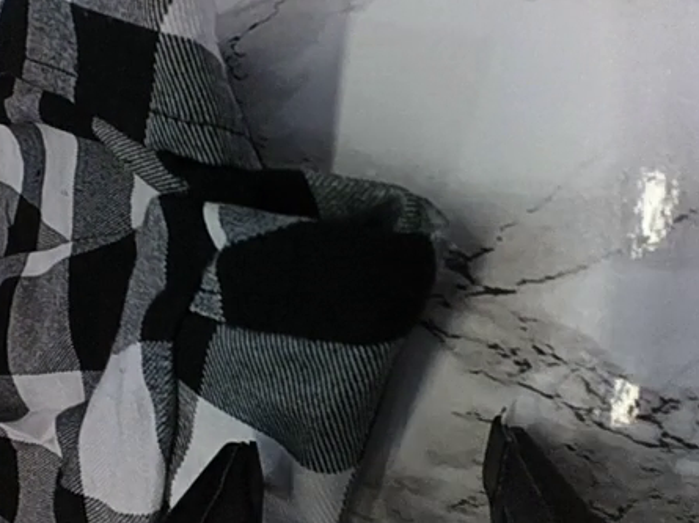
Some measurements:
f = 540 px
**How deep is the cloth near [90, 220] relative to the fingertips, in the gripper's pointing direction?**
85 millimeters

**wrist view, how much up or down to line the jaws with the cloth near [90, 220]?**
up by 6 millimeters

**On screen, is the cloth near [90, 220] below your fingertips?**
no

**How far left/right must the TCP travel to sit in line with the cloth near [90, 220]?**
left by 92 millimeters

